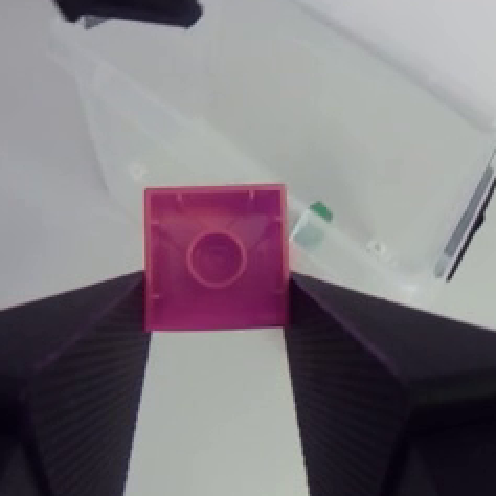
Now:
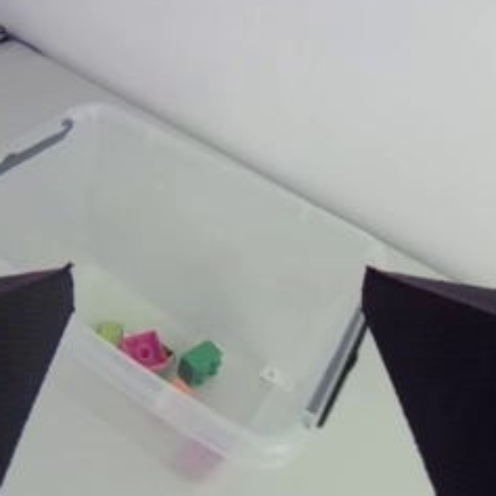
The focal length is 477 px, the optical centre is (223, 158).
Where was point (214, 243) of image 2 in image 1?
[337, 101]
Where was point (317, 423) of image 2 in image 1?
[447, 274]
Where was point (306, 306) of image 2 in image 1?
[424, 175]
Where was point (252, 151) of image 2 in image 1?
[365, 33]
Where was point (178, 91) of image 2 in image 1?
out of view
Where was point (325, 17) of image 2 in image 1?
out of view
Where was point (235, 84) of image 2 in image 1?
out of view
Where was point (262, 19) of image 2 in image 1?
out of view
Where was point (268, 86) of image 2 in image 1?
out of view
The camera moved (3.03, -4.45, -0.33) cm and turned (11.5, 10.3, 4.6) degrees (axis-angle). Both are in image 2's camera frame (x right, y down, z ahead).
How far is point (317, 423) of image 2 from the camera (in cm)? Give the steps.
Same point in image 1: (447, 274)
Lens distortion: too large to triangulate
Estimated depth ~ 21.6 cm
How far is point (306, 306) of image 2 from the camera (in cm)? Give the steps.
Same point in image 1: (424, 175)
Lens distortion: too large to triangulate
Estimated depth ~ 37.1 cm
